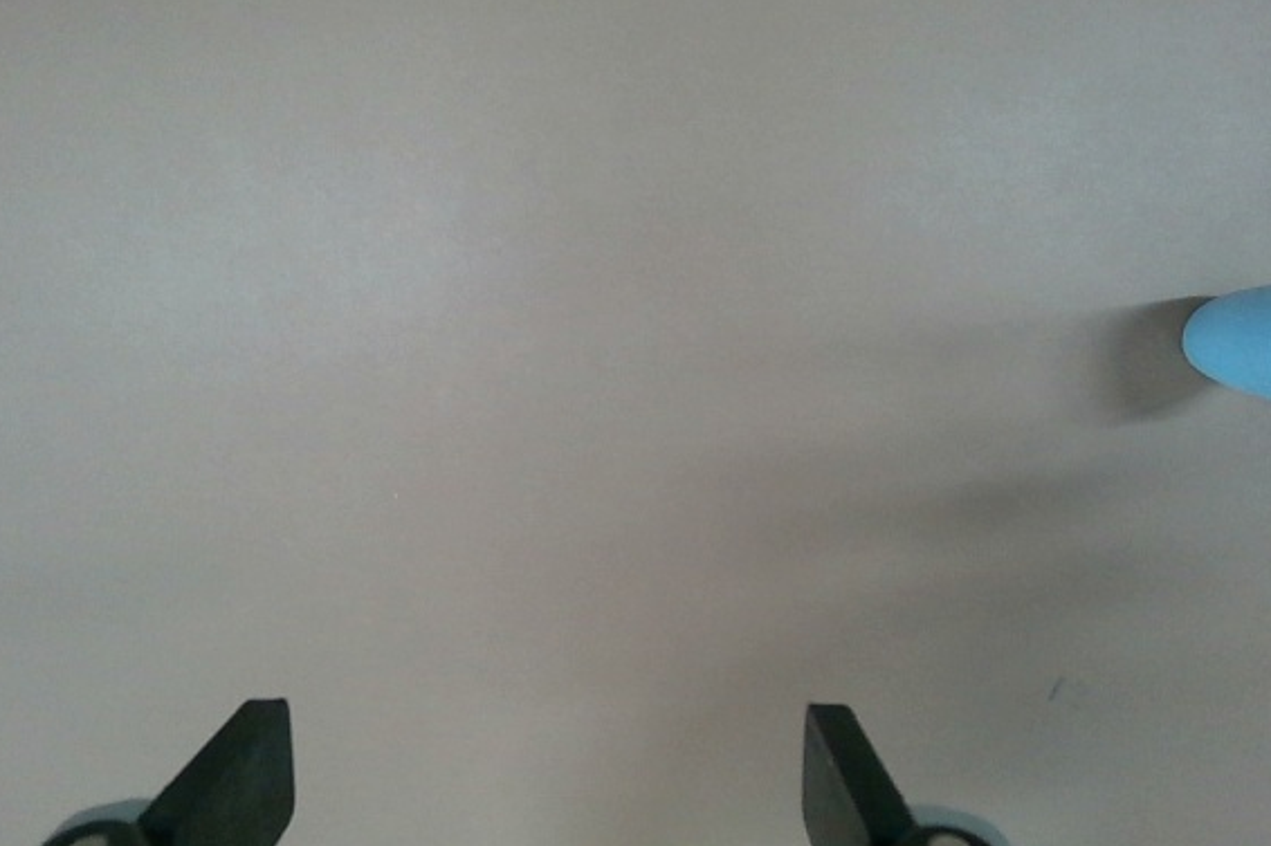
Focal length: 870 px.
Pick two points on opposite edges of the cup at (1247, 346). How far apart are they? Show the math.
Physical span ~ 6.6 cm
Edges: (1247, 290), (1247, 393)
Apparent span = 393 - 290 = 103 px
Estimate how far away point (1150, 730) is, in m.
0.635
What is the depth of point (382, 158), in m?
0.574
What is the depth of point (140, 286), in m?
0.589
